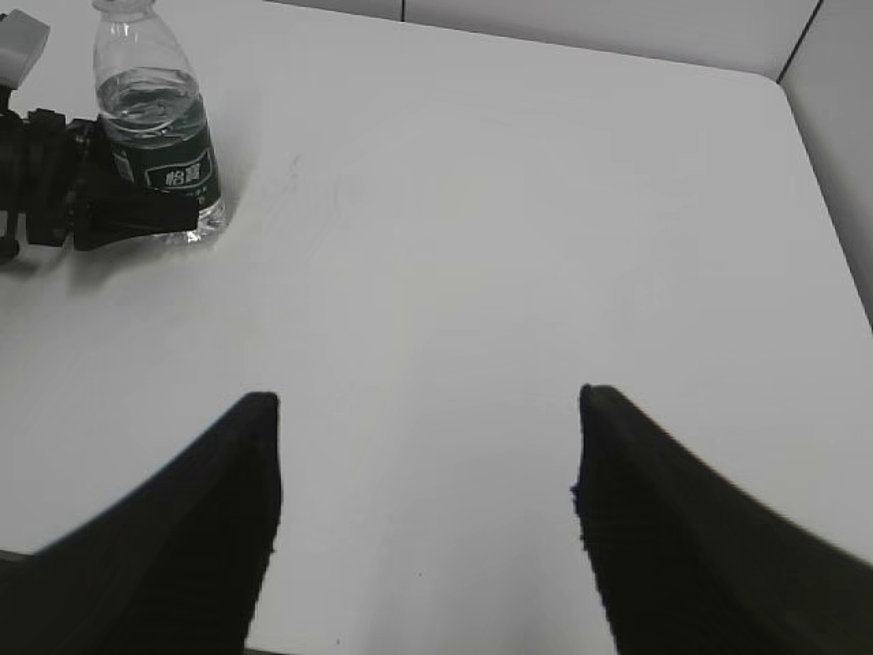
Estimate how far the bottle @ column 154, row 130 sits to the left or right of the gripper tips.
15.3 cm left
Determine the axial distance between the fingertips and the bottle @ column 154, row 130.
29.6 cm
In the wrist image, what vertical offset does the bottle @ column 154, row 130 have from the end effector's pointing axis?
0.4 cm up
